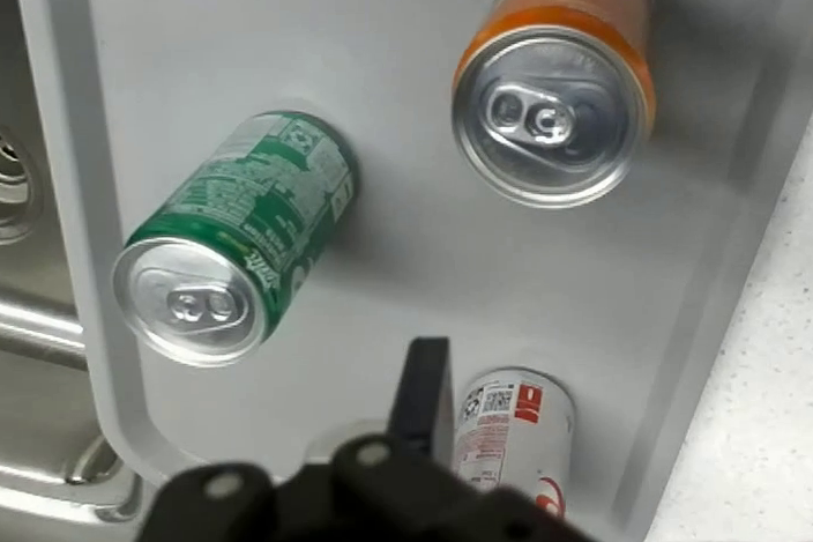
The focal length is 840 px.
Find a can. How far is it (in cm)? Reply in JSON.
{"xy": [222, 250], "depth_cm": 27.4}
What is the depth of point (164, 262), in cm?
27.8
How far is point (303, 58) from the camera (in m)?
0.342
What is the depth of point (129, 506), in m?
0.541
